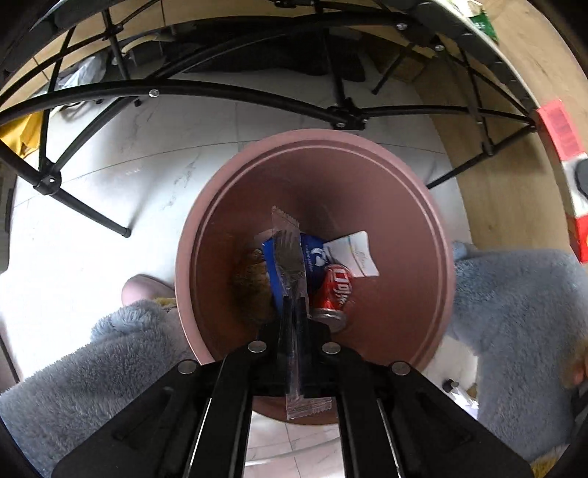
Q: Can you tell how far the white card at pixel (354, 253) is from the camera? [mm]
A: I'd say 338 mm.
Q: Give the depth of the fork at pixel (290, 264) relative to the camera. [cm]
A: About 14.0 cm from the camera.
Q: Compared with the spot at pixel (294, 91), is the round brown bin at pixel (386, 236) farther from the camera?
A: no
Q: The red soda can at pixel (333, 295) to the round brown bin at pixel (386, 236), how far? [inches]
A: 4.5 in
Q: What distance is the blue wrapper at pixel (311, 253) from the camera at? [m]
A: 0.389 m, roughly.
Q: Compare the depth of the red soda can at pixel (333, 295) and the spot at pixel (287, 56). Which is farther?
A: The spot at pixel (287, 56) is further away.
